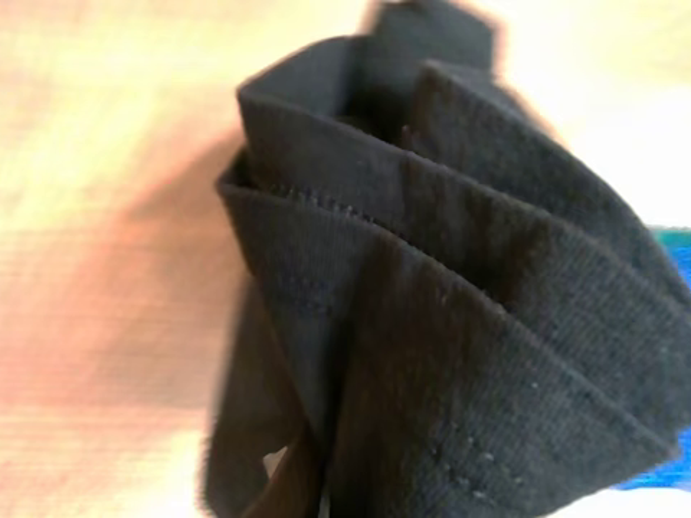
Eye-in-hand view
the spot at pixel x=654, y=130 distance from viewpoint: 0.322 metres
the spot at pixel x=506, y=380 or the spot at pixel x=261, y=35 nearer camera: the spot at pixel x=506, y=380
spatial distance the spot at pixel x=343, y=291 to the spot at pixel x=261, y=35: 0.236 metres
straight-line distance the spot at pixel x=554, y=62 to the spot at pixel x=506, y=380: 0.299 metres
